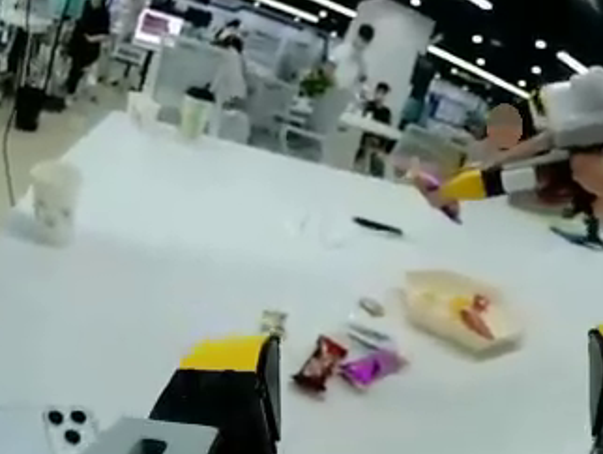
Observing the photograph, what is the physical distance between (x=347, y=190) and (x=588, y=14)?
403.6 cm

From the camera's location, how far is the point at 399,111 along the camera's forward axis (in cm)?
473.2

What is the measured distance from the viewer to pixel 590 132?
285mm

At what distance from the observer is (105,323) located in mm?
366

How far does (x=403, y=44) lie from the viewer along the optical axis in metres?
4.62

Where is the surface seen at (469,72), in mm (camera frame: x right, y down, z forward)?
(2100, -1972, 4467)

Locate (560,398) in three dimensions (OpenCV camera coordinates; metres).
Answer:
(0.309, 0.245, 0.405)

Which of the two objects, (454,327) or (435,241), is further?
(435,241)

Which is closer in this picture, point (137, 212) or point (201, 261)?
point (201, 261)

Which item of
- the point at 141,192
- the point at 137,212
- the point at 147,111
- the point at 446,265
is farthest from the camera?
the point at 147,111

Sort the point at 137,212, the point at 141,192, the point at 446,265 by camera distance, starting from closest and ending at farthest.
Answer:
the point at 137,212, the point at 141,192, the point at 446,265

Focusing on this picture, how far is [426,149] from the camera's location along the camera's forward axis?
339.9 cm

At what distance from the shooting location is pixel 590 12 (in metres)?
2.93

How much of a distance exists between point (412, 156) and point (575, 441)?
320.5 centimetres

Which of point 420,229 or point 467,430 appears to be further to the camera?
point 420,229

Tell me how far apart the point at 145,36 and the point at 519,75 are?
4367 mm

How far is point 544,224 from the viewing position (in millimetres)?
1470

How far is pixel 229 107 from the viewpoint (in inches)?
86.28

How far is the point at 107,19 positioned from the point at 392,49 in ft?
11.76

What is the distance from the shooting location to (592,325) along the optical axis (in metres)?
0.62

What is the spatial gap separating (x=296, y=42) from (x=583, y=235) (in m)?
4.57

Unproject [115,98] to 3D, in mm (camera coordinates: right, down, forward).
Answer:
(-2360, -1359, 4293)

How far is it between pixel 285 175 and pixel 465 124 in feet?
14.09
